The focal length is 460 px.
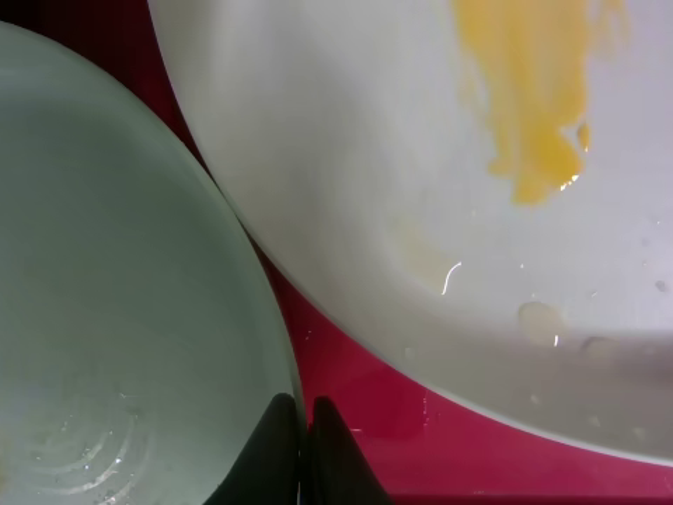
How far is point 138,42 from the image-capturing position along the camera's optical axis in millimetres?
108

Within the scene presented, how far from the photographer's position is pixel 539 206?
9.7cm

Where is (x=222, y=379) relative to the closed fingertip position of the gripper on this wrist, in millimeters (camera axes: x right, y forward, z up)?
(-21, 16, 3)

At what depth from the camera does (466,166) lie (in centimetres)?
9.8

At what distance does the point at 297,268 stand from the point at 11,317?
86 mm

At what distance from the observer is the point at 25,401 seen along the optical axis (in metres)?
0.124

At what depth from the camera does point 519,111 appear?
94 millimetres

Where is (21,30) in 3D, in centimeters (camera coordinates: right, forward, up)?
(-7.4, 10.0, 5.2)

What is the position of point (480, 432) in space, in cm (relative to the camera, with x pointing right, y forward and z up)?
(3.5, 11.4, -4.4)

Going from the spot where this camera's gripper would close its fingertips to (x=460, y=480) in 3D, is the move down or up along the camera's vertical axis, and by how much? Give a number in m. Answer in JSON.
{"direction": "down", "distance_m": 0.024}

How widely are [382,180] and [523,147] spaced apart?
0.095 ft

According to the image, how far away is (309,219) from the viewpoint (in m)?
0.098

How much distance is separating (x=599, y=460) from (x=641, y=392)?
0.022 m

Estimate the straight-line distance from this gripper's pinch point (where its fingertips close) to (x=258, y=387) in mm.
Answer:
18

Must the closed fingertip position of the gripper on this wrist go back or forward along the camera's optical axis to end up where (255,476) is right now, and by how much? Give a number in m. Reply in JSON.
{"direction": "back", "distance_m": 0.034}

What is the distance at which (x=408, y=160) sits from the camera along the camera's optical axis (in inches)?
3.81

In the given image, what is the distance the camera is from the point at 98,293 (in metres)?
0.112

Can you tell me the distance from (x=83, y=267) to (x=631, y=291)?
126 mm

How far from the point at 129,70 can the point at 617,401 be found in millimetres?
134

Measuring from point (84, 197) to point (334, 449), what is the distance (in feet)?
0.277

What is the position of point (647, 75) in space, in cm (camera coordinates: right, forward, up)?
(5.7, 8.8, 3.3)

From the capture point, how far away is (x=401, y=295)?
0.332 ft
